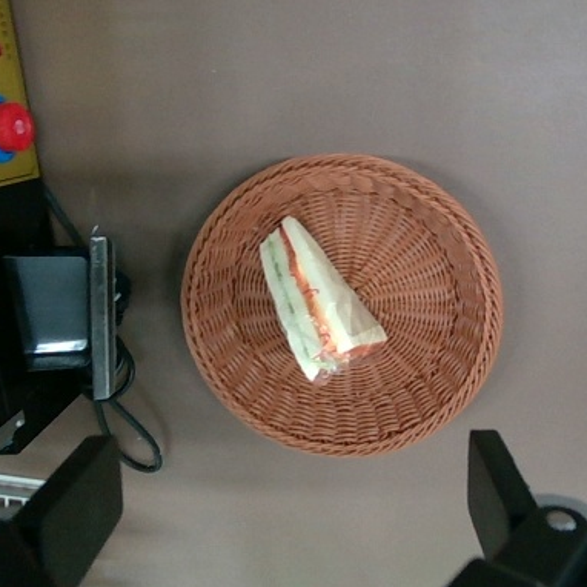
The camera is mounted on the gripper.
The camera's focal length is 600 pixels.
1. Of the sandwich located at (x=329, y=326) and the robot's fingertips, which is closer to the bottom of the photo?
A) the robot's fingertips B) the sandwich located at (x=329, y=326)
A) the robot's fingertips
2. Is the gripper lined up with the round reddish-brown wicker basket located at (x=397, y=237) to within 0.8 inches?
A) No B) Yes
A) No
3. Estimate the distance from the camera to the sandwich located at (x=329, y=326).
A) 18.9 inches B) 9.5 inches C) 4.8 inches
A) 18.9 inches
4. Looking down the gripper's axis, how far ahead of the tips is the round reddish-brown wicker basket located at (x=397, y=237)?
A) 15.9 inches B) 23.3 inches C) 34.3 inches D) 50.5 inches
A) 15.9 inches
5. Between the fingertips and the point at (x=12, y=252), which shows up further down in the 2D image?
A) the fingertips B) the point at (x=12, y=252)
A) the fingertips
